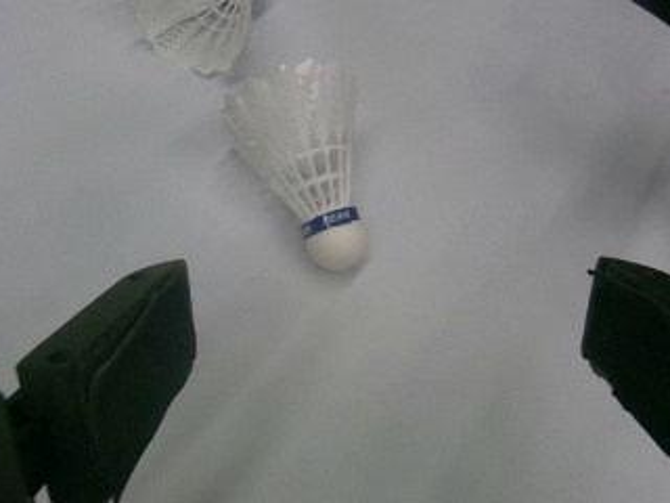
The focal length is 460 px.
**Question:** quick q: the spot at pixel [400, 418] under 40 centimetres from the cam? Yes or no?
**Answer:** yes

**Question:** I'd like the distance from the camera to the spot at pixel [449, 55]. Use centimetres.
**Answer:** 28.8

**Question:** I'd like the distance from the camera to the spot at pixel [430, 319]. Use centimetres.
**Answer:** 20.4

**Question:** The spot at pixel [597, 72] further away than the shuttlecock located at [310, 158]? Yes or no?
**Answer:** yes

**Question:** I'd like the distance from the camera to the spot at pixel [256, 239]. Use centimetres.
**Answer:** 20.3

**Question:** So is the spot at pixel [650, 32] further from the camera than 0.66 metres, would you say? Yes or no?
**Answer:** no

